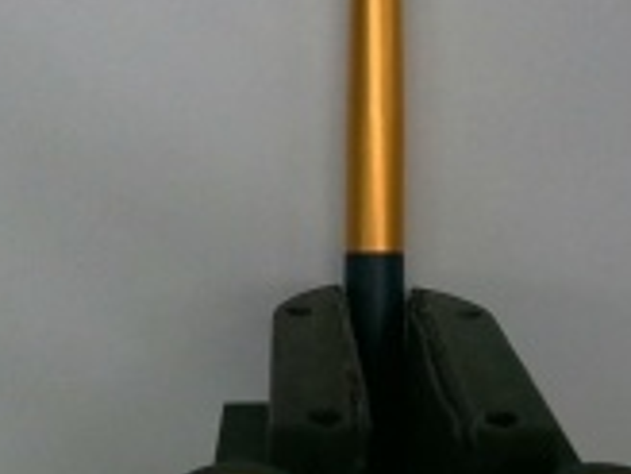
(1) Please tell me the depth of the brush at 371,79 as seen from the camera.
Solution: 9.7 centimeters
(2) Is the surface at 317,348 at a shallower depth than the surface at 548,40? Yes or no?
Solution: yes
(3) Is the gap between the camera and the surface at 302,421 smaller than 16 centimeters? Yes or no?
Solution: yes
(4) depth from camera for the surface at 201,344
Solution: 10.6 centimeters
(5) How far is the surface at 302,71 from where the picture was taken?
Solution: 10.8 centimeters
